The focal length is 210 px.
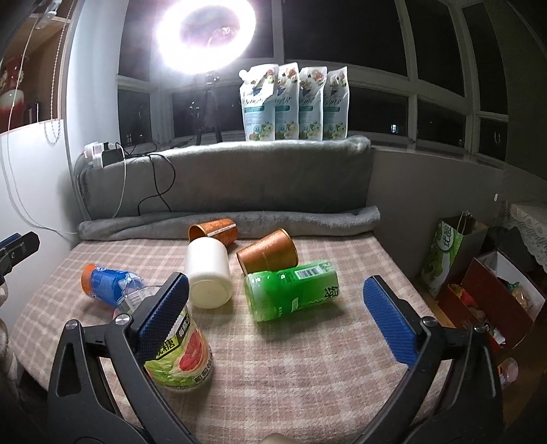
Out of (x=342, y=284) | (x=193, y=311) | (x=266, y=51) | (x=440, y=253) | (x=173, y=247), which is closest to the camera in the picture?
(x=193, y=311)

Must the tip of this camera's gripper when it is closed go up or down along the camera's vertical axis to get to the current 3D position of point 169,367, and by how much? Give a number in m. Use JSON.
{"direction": "down", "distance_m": 0.094}

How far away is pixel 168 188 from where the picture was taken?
1.471ft

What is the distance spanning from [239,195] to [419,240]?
1.759ft

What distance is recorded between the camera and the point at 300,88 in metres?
0.481

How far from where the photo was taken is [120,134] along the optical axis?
2.424ft

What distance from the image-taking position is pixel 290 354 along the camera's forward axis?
0.668 feet

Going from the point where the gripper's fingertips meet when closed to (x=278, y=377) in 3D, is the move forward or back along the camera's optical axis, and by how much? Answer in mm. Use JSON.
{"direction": "forward", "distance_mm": 46}

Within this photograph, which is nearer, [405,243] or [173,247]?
[173,247]

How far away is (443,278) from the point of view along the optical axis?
46.7 cm

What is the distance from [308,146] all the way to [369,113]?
3.136ft

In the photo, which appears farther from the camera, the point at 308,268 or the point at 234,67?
the point at 234,67

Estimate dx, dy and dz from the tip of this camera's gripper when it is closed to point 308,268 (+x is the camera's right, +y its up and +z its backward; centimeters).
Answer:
(4.3, -3.3, -14.1)

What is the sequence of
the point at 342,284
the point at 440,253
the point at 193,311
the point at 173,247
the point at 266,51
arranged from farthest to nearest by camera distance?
the point at 266,51 > the point at 440,253 > the point at 173,247 > the point at 342,284 > the point at 193,311

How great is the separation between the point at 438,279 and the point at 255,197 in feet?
1.966

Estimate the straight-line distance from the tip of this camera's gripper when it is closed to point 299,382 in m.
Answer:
0.145

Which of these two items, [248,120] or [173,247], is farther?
[248,120]

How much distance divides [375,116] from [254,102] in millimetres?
956

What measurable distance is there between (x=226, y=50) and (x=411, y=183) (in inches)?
23.15

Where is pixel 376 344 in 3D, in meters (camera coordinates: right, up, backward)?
(0.123, -0.157, -0.200)

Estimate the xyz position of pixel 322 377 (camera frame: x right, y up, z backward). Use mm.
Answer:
(51, -173, -171)

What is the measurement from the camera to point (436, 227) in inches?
20.23

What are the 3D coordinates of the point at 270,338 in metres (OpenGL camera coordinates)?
(-0.005, -0.150, -0.227)

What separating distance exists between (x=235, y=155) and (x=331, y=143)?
0.210 m

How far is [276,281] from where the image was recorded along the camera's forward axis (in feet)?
0.798

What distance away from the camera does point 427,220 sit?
50.4 centimetres

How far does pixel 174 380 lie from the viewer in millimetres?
132
